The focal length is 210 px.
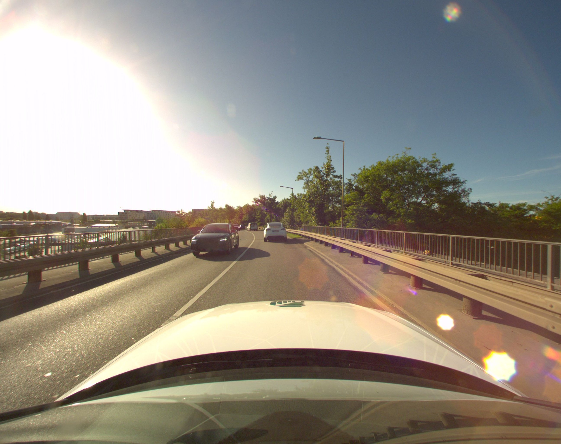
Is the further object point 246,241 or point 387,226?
point 246,241

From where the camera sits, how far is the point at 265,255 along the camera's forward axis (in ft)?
32.3

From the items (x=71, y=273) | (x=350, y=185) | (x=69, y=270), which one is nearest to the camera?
(x=71, y=273)

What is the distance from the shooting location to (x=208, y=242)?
1080 cm

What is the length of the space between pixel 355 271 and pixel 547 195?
35.4 meters

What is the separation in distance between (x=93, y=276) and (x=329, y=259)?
7.68m

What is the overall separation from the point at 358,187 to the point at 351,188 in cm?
180

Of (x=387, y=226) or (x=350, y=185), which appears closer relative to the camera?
(x=387, y=226)

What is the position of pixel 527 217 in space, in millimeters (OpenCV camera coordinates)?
(26235, -383, 22621)

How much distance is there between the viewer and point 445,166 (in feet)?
65.5

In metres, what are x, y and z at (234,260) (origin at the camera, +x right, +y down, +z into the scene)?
(-2.07, 1.60, 8.62)

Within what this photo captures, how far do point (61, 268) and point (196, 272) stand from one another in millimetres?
4662

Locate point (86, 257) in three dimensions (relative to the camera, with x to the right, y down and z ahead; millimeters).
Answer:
(-6133, 1121, 6501)

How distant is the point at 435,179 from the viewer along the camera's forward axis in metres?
17.9

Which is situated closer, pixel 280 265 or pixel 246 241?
pixel 280 265

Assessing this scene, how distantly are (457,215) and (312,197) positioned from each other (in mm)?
13871

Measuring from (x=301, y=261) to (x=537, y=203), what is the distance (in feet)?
115

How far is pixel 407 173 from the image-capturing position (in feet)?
65.9

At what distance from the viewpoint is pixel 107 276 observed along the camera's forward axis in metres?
6.26

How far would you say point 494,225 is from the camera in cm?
1538

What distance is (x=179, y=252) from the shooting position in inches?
459

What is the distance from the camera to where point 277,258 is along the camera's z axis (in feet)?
29.2

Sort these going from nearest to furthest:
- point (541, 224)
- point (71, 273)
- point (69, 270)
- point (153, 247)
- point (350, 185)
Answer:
point (71, 273) → point (69, 270) → point (153, 247) → point (541, 224) → point (350, 185)
